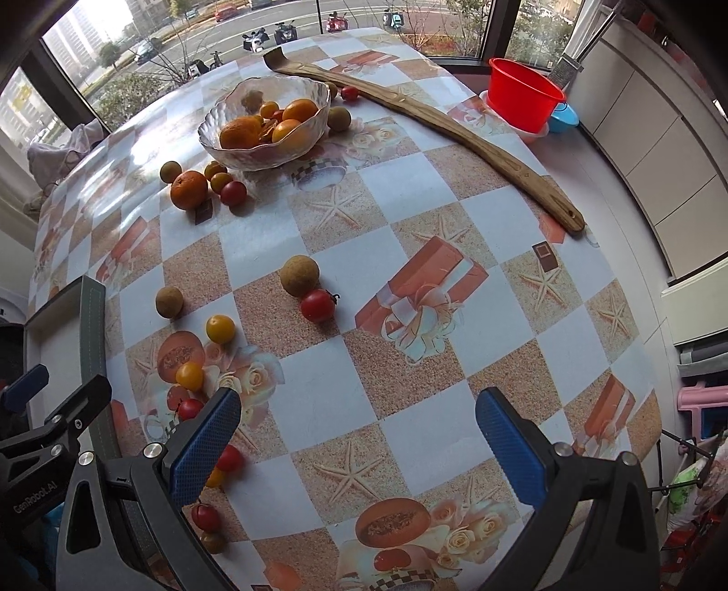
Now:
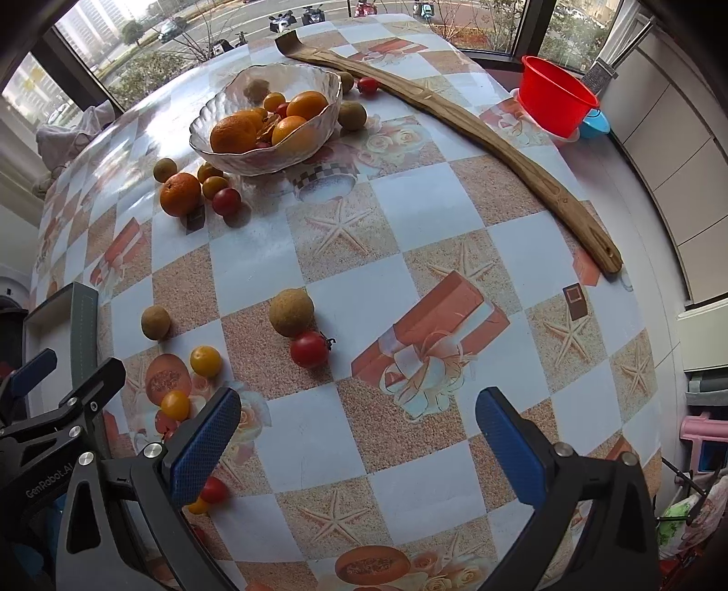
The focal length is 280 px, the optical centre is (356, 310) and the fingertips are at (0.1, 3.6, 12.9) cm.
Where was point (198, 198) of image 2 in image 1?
[205, 193]
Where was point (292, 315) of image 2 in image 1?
[301, 274]
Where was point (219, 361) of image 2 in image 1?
[233, 328]
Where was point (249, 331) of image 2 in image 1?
[260, 299]
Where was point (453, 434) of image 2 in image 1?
[453, 374]
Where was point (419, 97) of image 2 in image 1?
[394, 100]
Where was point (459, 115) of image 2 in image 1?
[429, 113]
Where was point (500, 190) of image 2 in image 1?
[468, 172]
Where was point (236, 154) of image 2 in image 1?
[244, 149]
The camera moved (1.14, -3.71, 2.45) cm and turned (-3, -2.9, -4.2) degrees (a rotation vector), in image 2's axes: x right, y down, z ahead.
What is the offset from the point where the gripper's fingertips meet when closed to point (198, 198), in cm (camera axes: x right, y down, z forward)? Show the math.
Match in image 1: (205, 193)
Lens distortion: large, but it has little effect on this depth
Corrected for the turn = (205, 193) rotated by (3, 2.9, 4.2) degrees = (229, 168)
Shift in x = 229 - 198 = 31 px
Pixels from centre = 229 - 356 = -127 px
Depth = (focal length · move right - pixels from centre · move ahead) / shift = (280 · 1.14 - (-127) · 2.45) / 31 = (319.2 - (-311.15)) / 31 = 630.35 / 31 = 20.3 cm
Right of the camera ≈ -13.9 cm
Down from the camera ≈ -9.8 cm
Offset = (right, down, depth) - fingertips = (-13.9, -9.8, 20.3) - (0.1, 3.6, 12.9) = (-14.0, -13.4, 7.4) cm
Between the fingers? no
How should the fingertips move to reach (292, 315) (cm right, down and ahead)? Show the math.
Match in image 1: (301, 274)
Lens distortion: small
Corrected for the turn = (301, 274) rotated by (3, 2.9, 4.2) degrees = (318, 256)
Shift in y = 256 - 315 = -59 px
Pixels from centre = 256 - 310 = -54 px
Depth = (focal length · move down - pixels from centre · move ahead) / shift = (280 · (-3.71) - (-54) · 2.45) / (-59) = (-1038.8 - (-132.3)) / (-59) = -906.5 / (-59) = 15.4 cm
Right of the camera = (x - centre x) · depth / focal length = (292 - 356) · 15.4 / 280 = -3.5 cm
Down from the camera = (y - centre y) · depth / focal length = (315 - 310) · 15.4 / 280 = 0.3 cm
Offset = (right, down, depth) - fingertips = (-3.5, 0.3, 15.4) - (0.1, 3.6, 12.9) = (-3.6, -3.3, 2.5) cm
Between the fingers? no
